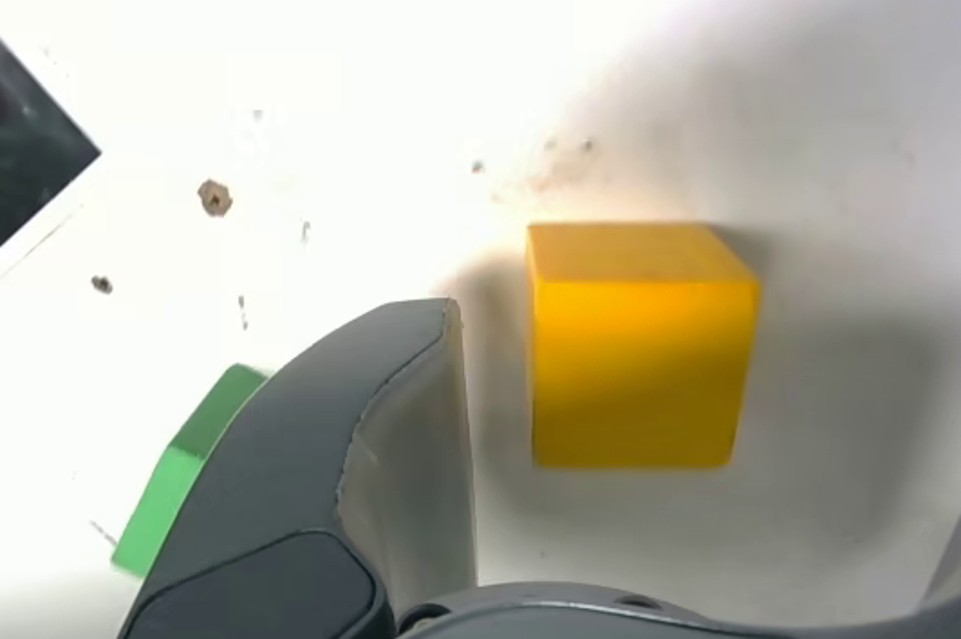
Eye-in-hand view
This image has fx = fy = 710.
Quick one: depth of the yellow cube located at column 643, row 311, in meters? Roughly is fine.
0.13 meters
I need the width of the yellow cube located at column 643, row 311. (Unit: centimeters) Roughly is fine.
4 centimeters
